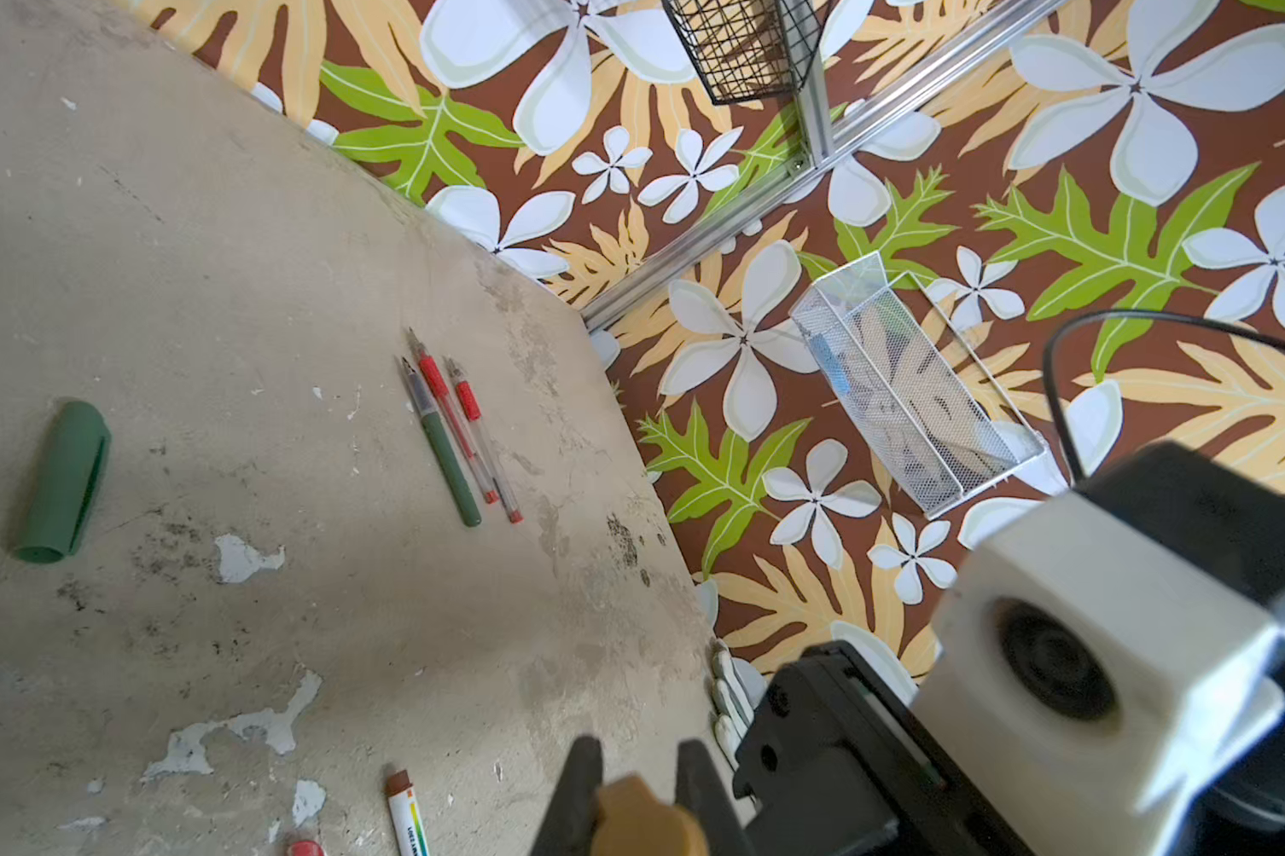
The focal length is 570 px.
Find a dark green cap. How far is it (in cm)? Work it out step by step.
Location: (61, 480)
Edge pixels: (34, 563), (91, 404)
Size in the image = √((91 − 34)² + (563 − 404)²) = 169 px
True size ≈ 5.7 cm
Distance = focal length × true size / size in the image = 570 × 5.7 / 169 = 19.2 cm
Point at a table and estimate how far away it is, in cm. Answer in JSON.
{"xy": [218, 256], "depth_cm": 31.3}
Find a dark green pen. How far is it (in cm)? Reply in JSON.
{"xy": [451, 467], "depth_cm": 39.4}
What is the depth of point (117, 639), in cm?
20.0
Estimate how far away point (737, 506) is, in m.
0.788
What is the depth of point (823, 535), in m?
0.734
